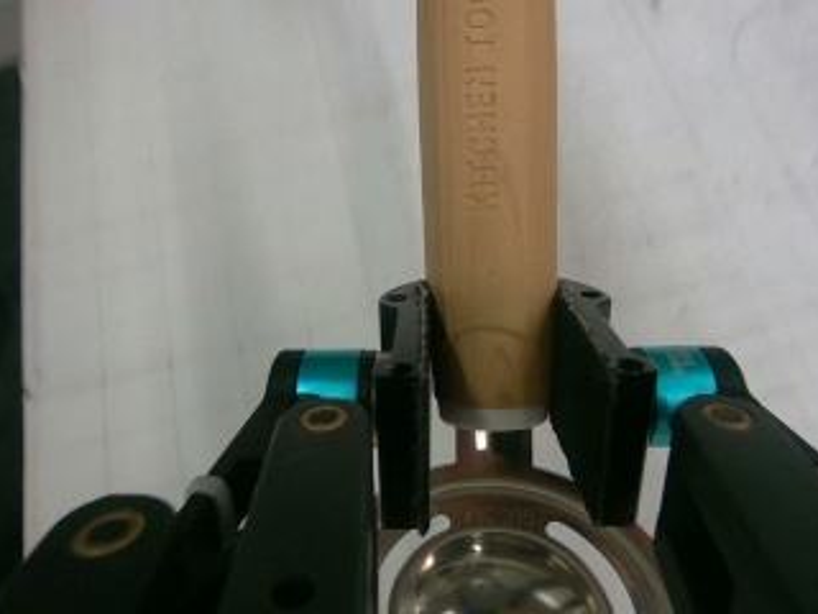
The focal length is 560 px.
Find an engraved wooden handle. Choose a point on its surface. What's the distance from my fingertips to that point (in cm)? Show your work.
Where the fingertips would meet: at (475, 339), depth ≈ 11.2 cm
Engraved wooden handle: at (486, 39), depth ≈ 8.9 cm
Ahead = object depth − fingertip depth = 8.9 − 11.2 = -2.3 cm
Right of the fingertips ≈ 0.0 cm
Down from the fingertips ≈ -5.0 cm
Total distance = √(ahead² + right² + down²) = √((-2.3)² + 0.0² + (-5.0)²) = 5.5 cm
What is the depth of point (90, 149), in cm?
21.8
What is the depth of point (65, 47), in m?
0.236
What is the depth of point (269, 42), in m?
0.229
